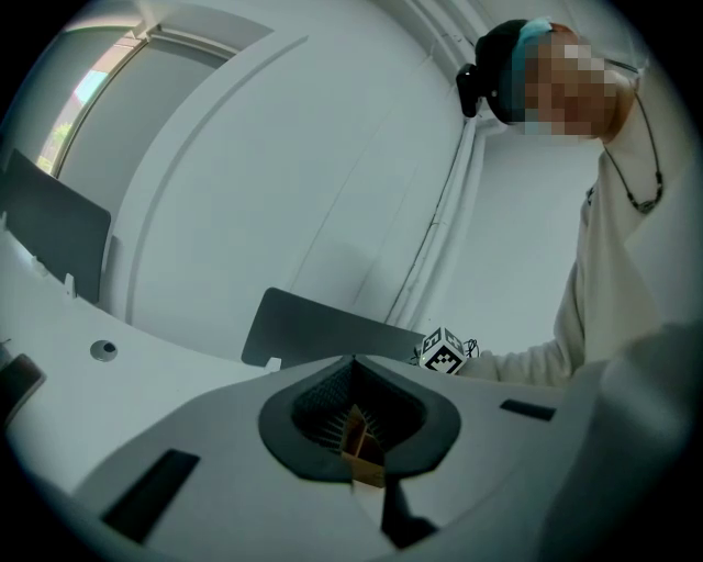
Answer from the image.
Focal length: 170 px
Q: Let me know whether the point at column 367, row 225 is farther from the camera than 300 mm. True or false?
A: true
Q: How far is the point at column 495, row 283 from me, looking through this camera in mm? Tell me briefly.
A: That's 868 mm.
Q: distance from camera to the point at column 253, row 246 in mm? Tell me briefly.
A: Roughly 438 mm from the viewpoint.
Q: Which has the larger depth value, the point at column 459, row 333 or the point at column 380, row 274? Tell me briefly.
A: The point at column 459, row 333 is more distant.
